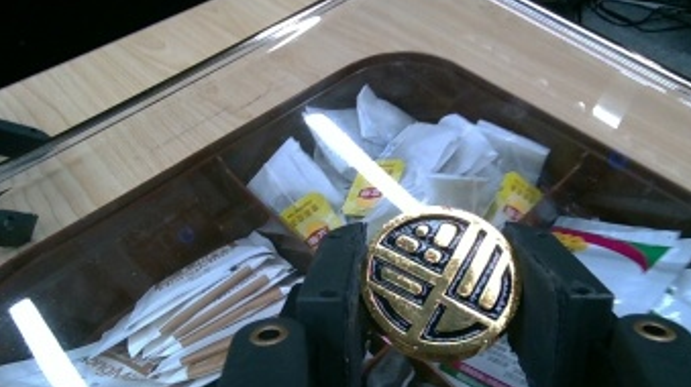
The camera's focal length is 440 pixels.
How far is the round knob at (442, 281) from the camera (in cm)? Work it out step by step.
Physical span ≈ 3.1 cm
Edge pixels: (442, 208), (442, 359)
Span in pixels = 359 - 208 = 151 px
Distance from the camera = focal length · physical span / span in pixels = 440 · 3.1 / 151 = 9.0 cm
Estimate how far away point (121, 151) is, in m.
0.299
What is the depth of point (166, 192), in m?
0.202
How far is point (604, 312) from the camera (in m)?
0.070
